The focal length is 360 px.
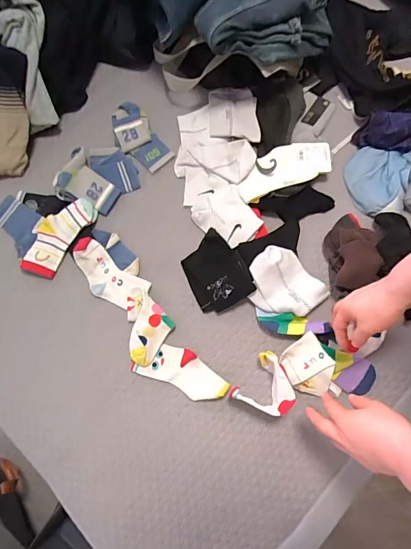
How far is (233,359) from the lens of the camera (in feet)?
2.109

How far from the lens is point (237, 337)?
2.129 feet

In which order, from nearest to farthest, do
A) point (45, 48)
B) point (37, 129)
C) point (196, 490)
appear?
point (196, 490) → point (45, 48) → point (37, 129)

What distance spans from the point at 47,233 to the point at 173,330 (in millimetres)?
306

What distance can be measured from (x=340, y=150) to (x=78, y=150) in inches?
20.87

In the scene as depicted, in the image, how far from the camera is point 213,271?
655 millimetres

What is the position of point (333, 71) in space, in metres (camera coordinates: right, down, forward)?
(0.271, -0.428, 0.766)

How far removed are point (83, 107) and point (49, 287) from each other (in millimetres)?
394

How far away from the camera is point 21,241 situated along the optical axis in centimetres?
69.0

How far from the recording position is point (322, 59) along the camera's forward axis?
2.492ft

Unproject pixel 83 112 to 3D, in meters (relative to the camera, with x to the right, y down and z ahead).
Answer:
(-0.260, -0.345, 0.776)

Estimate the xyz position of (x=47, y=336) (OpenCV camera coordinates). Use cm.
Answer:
(-28.8, 11.3, 66.4)

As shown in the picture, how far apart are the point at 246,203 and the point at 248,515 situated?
525mm

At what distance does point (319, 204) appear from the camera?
27.87 inches

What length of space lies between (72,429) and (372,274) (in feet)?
1.837

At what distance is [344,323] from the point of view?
524 millimetres

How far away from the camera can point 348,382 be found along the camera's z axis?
0.597 metres

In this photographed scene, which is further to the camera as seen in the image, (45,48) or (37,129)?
(37,129)

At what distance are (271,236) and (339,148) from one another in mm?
250

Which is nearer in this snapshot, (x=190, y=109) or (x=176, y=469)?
(x=176, y=469)

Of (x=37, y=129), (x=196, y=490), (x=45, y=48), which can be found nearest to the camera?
(x=196, y=490)

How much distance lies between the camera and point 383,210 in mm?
683

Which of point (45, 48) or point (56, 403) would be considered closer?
point (56, 403)
